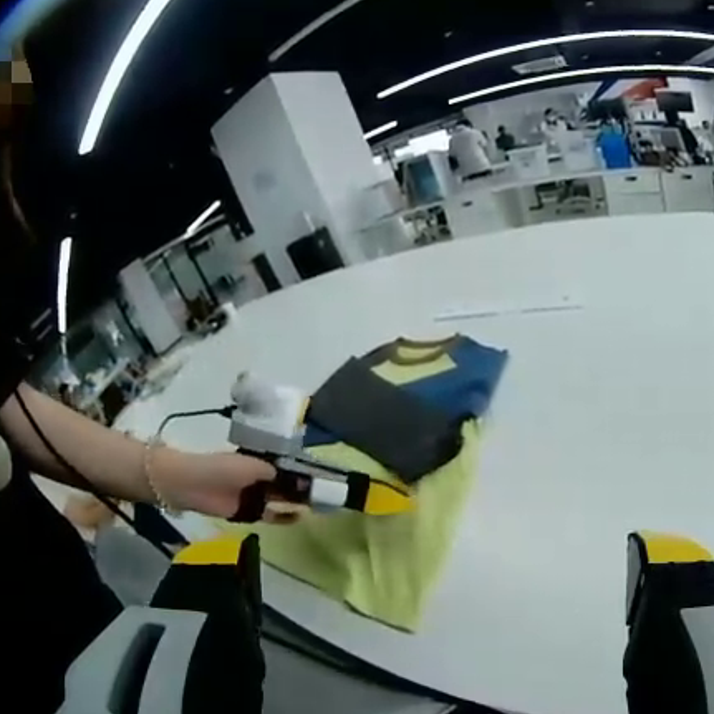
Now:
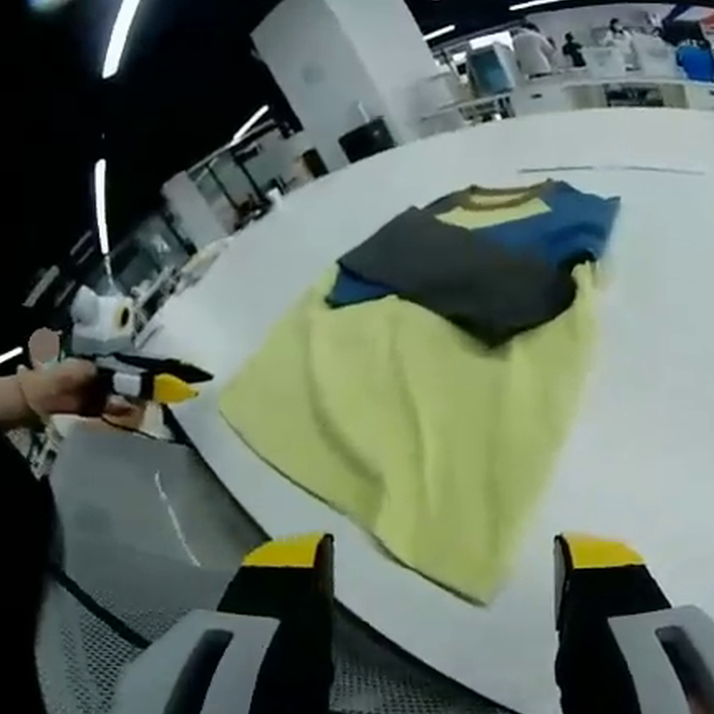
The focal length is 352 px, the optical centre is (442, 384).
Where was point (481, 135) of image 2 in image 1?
[410, 264]
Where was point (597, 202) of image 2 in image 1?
[491, 355]
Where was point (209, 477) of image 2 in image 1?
hidden
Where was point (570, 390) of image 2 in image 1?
[455, 511]
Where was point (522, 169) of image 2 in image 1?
[439, 318]
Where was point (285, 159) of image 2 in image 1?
[235, 258]
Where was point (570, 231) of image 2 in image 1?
[465, 388]
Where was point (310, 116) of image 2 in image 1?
[261, 223]
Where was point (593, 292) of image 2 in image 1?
[476, 441]
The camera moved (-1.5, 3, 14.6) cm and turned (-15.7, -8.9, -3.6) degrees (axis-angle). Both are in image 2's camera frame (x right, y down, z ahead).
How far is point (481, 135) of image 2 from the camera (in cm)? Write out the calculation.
Match in image 1: (410, 264)
Lens distortion: too large to triangulate
Estimated depth ~ 78.7 cm
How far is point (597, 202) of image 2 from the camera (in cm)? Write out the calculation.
Match in image 1: (491, 355)
Lens distortion: too large to triangulate
Estimated depth ~ 32.4 cm
